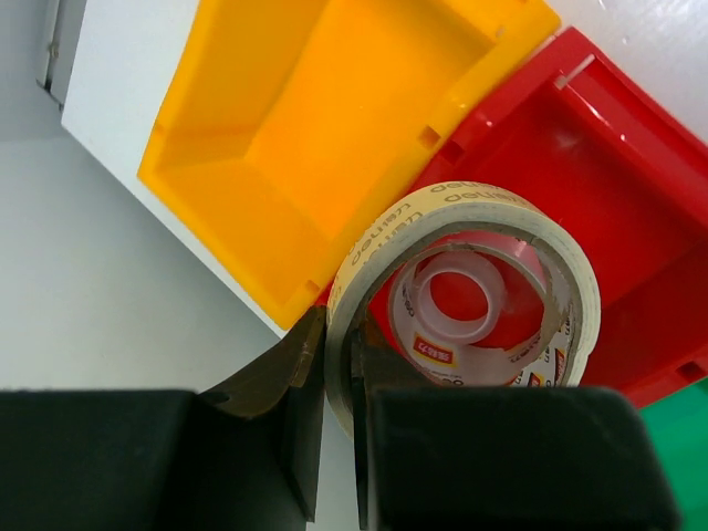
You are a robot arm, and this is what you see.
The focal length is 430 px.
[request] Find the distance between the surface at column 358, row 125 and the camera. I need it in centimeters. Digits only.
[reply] 24.8
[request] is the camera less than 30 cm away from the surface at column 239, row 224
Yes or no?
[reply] Yes
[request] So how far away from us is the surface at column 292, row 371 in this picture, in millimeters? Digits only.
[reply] 91
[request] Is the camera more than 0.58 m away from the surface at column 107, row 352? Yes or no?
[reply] No
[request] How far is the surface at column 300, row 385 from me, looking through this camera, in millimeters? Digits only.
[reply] 83
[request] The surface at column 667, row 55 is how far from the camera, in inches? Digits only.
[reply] 7.1
